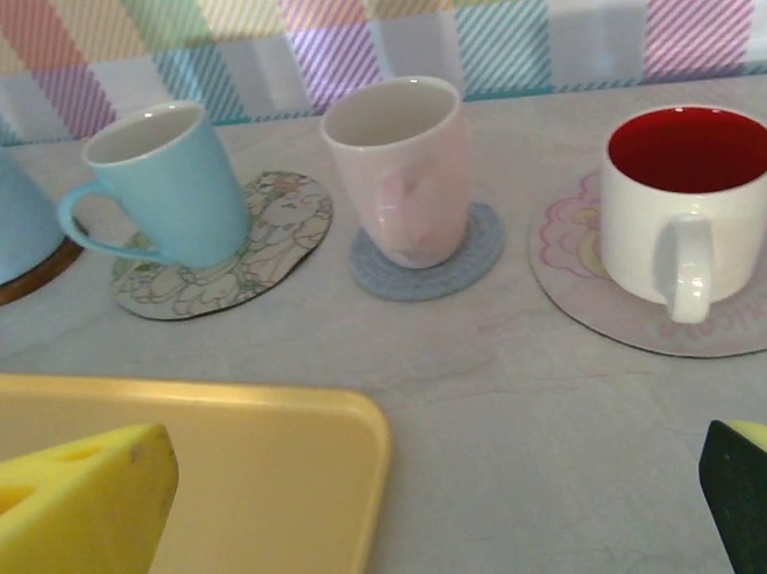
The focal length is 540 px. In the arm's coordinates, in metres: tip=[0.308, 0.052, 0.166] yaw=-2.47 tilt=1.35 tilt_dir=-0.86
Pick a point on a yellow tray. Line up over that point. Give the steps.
Yellow tray: at (280, 472)
Spot straight below the gripper: below the image
Gap right in the image: about -0.105 m
Gap up in the image: about 0.085 m
Image right, in the arm's axes = (cos(yaw), sin(yaw)) = (cos(-2.47), sin(-2.47)) = (-0.783, -0.622)
Image up, in the arm's axes = (-sin(yaw), cos(yaw)) = (0.622, -0.783)
Move = gap right * image right + gap up * image up = -0.105 * (-0.783, -0.622) + 0.085 * (0.622, -0.783) = (0.135, -0.001) m
New position = tip + move = (0.308, 0.052) + (0.135, -0.001) = (0.443, 0.051) m
Length of the move = sqrt(0.135^2 + (-0.001)^2) = 0.135 m
Lined up already (within 0.02 m)? 0.135 >= 0.02, so no
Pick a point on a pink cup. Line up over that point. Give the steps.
Pink cup: at (401, 169)
Spot straight below the gripper: below the image
Gap right in the image: about -0.026 m
Gap up in the image: about 0.193 m
Image right, in the arm's axes = (cos(yaw), sin(yaw)) = (cos(-2.47), sin(-2.47)) = (-0.783, -0.622)
Image up, in the arm's axes = (-sin(yaw), cos(yaw)) = (0.622, -0.783)
Move = gap right * image right + gap up * image up = -0.026 * (-0.783, -0.622) + 0.193 * (0.622, -0.783) = (0.140, -0.135) m
New position = tip + move = (0.308, 0.052) + (0.140, -0.135) = (0.448, -0.083) m
Length of the move = sqrt(0.140^2 + (-0.135)^2) = 0.194 m
Lined up already (within 0.02 m)? 0.194 >= 0.02, so no
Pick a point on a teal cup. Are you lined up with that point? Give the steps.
Teal cup: at (157, 186)
Spot straight below the gripper: below the image
Gap right in the image: about -0.192 m
Gap up in the image: about 0.241 m
Image right, in the arm's axes = (cos(yaw), sin(yaw)) = (cos(-2.47), sin(-2.47)) = (-0.783, -0.622)
Image up, in the arm's axes = (-sin(yaw), cos(yaw)) = (0.622, -0.783)
Move = gap right * image right + gap up * image up = -0.192 * (-0.783, -0.622) + 0.241 * (0.622, -0.783) = (0.300, -0.069) m
New position = tip + move = (0.308, 0.052) + (0.300, -0.069) = (0.608, -0.017) m
Length of the move = sqrt(0.300^2 + (-0.069)^2) = 0.308 m
Lined up (within 0.02 m)? 0.308 >= 0.02, so no
